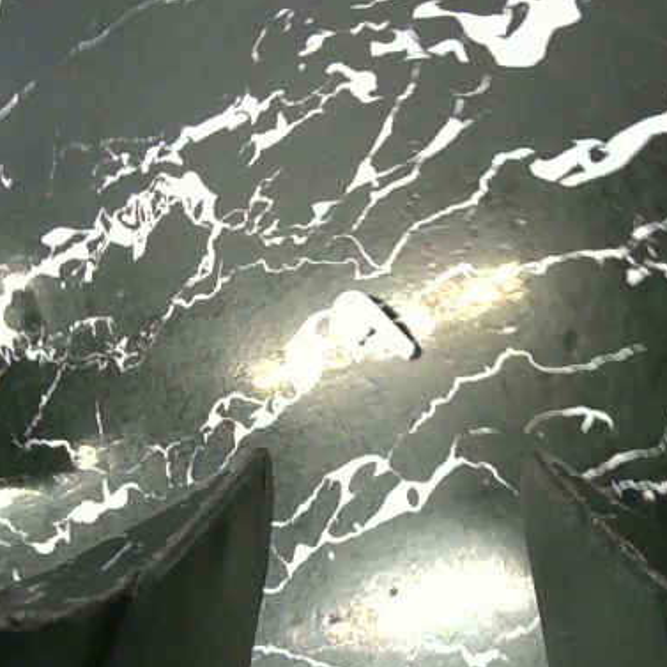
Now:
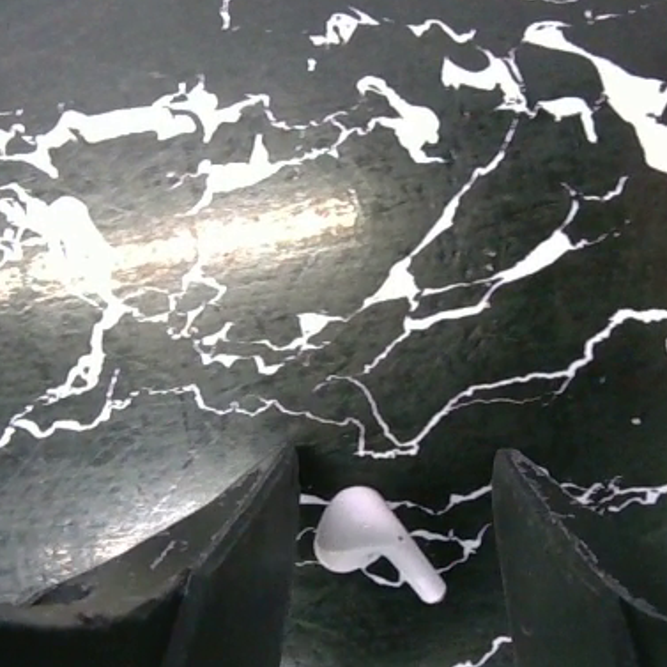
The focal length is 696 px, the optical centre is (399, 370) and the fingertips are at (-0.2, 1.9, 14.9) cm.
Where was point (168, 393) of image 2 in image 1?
[249, 267]
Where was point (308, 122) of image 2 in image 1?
[304, 98]
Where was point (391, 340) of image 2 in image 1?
[365, 207]
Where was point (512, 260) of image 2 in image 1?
[427, 143]
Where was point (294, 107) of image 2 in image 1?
[296, 91]
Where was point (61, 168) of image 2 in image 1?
[184, 159]
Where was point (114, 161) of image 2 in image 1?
[209, 148]
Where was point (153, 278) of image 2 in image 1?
[235, 204]
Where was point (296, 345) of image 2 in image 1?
[313, 223]
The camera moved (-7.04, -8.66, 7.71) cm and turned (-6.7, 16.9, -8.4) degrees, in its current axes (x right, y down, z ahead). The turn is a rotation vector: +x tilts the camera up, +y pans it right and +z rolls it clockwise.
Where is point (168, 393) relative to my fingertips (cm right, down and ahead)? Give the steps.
Same point in image 1: (249, 267)
Lens distortion: small
With the camera's turn undone = (249, 267) rotated by (6.7, -16.9, 8.4) degrees = (31, 124)
Disparity in y = 124 − 393 = -269 px
Pixels from centre = 124 − 370 = -246 px
Depth = (focal length × move down − pixels from centre × move ahead) ÷ disparity = (696 × (-8.66) − (-246) × 7.71) ÷ (-269) = (-6027.36 − (-1896.66)) ÷ (-269) = -4130.7 ÷ (-269) = 15.4 cm
Right of the camera = (x − centre x) × depth ÷ focal length = (168 − 399) × 15.4 ÷ 696 = -5.1 cm
Down from the camera = (y − centre y) × depth ÷ focal length = (393 − 370) × 15.4 ÷ 696 = 0.5 cm
Offset = (right, down, depth) − fingertips = (-5.1, 0.5, 15.4) − (-0.2, 1.9, 14.9) = (-4.9, -1.4, 0.5) cm
Between the fingers? maybe
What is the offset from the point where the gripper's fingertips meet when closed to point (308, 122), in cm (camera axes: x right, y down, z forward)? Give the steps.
Same point in image 1: (304, 98)
Lens distortion: small
With the camera's turn undone = (304, 98) rotated by (6.7, -16.9, 8.4) degrees = (123, -58)
Disparity in x = 123 − 308 = -185 px
Pixels from centre = 123 − 399 = -276 px
Depth = (focal length × move right − pixels from centre × move ahead) ÷ disparity = (696 × (-7.04) − (-276) × 7.71) ÷ (-185) = (-4899.84 − (-2127.96)) ÷ (-185) = -2771.88 ÷ (-185) = 15.0 cm
Right of the camera = (x − centre x) × depth ÷ focal length = (308 − 399) × 15.0 ÷ 696 = -2.0 cm
Down from the camera = (y − centre y) × depth ÷ focal length = (122 − 370) × 15.0 ÷ 696 = -5.3 cm
Offset = (right, down, depth) − fingertips = (-2.0, -5.3, 15.0) − (-0.2, 1.9, 14.9) = (-1.8, -7.2, 0.1) cm
Between the fingers? no
